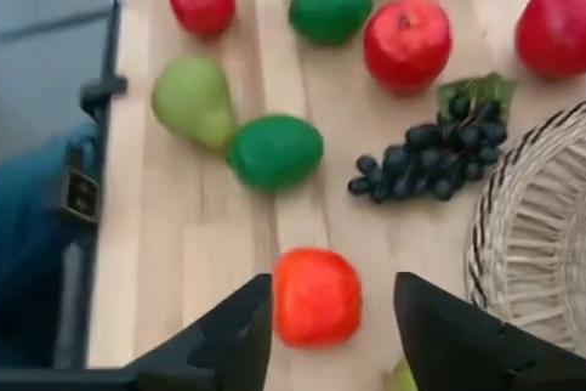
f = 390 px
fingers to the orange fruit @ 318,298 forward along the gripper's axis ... 13.5 centimeters.
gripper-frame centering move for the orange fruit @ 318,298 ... 0.5 centimeters right and 8.7 centimeters down.
